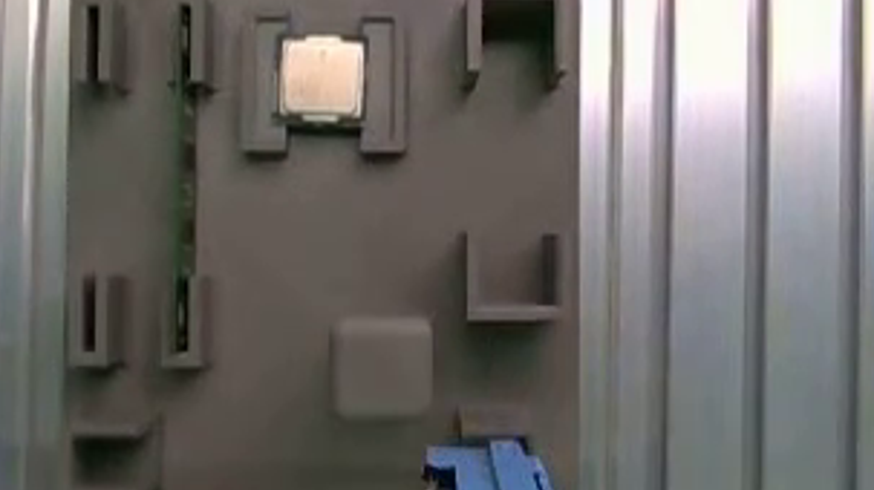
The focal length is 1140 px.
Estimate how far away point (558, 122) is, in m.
0.464
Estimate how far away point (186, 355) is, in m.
0.437
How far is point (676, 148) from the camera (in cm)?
47.2
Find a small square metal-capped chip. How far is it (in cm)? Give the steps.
Position in the image: (318, 67)
Endpoints: (323, 36), (323, 122)
Apparent size = 122 − 36 = 86 px
True size ≈ 3.4 cm
Distance from the camera = focal length × true size ÷ apparent size = 1140 × 3.4 ÷ 86 = 45.1 cm
